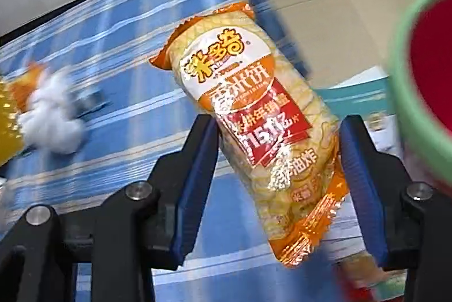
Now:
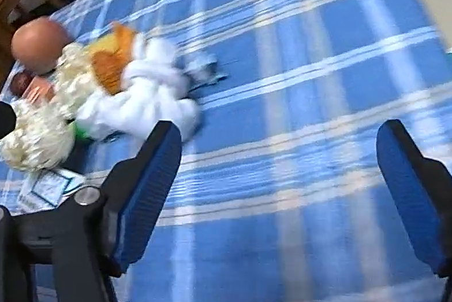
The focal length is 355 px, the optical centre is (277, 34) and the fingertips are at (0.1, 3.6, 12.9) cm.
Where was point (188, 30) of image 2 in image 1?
[87, 69]
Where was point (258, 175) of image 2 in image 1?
[120, 176]
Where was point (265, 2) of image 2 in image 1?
[145, 45]
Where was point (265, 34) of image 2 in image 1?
[140, 70]
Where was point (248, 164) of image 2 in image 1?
[114, 168]
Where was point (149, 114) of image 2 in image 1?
[44, 130]
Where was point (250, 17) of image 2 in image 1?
[132, 57]
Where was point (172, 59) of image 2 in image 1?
[68, 89]
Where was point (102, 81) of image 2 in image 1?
[18, 105]
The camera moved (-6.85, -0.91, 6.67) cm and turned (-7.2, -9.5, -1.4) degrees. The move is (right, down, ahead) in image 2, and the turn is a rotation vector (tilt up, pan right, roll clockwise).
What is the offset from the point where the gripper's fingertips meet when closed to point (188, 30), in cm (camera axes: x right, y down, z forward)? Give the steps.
In image 1: (87, 69)
Lens distortion: too large to triangulate
Depth by eye: about 32.0 cm
Right of the camera: about -8.2 cm
Down from the camera: about -0.4 cm
From the fingertips = (right, down, depth) - fingertips = (-8.2, -0.4, 32.0) - (0.1, 3.6, 12.9) = (-8.3, -4.0, 19.1) cm
Would the fingertips close on that exact spot? no
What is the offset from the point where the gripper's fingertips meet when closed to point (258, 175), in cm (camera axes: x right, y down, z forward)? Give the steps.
In image 1: (120, 176)
Lens distortion: too large to triangulate
Depth by eye: about 19.7 cm
Right of the camera: about -1.1 cm
Down from the camera: about 8.2 cm
From the fingertips = (right, down, depth) - fingertips = (-1.1, 8.2, 19.7) - (0.1, 3.6, 12.9) = (-1.2, 4.6, 6.8) cm
Would the fingertips close on that exact spot? no
